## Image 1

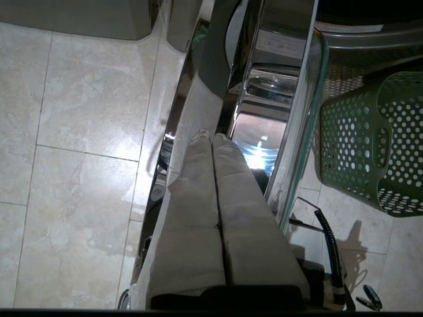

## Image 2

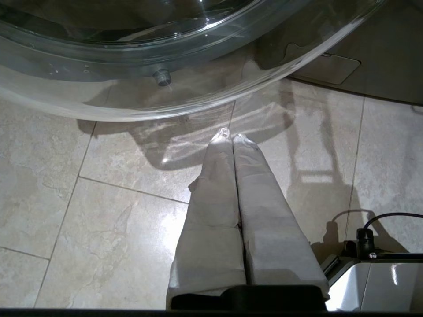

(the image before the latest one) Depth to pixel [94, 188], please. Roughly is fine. Along the camera's viewing axis, pixel [94, 188] is 93 cm out.
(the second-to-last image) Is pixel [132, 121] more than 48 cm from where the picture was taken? yes
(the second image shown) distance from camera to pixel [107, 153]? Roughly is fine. As far as I can tell, pixel [107, 153] is 73 cm from the camera.
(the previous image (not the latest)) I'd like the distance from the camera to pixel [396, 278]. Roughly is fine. The camera sees pixel [396, 278] at a depth of 119 cm.
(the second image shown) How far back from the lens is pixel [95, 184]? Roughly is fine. Along the camera's viewing axis, pixel [95, 184] is 71 cm out.
